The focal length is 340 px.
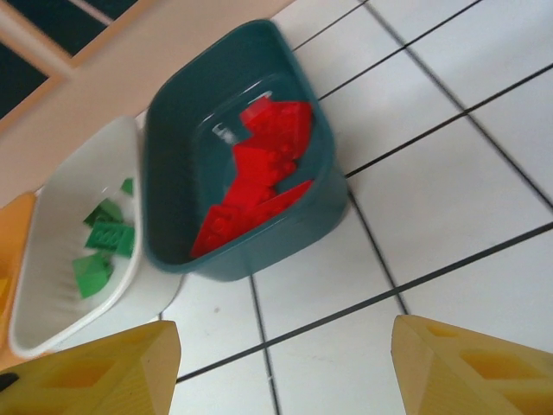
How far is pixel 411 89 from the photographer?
28.2cm

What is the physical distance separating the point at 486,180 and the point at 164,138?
29.3cm

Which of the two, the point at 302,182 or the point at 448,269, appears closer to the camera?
the point at 448,269

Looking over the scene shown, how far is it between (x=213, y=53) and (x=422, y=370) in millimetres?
355

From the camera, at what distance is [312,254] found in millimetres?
258

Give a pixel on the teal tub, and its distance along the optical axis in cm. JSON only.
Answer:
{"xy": [173, 112], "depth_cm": 37.6}

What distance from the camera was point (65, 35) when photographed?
0.418 metres

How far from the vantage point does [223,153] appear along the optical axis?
0.362 metres

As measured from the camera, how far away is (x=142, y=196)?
11.31 inches

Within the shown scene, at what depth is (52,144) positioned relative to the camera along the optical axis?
1.739 feet

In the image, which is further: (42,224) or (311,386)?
(42,224)

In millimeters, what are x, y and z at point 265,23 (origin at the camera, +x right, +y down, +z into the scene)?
(-10, -176, 319)

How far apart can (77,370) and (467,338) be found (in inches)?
3.29

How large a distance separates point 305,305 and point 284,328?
2.2 cm

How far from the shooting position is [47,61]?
0.437m

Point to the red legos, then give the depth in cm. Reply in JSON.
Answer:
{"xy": [259, 186], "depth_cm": 28.6}

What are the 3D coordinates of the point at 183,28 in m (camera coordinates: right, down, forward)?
(-0.121, -0.238, 0.441)

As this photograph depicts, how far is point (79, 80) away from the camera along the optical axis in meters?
0.464

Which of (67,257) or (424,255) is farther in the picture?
(67,257)
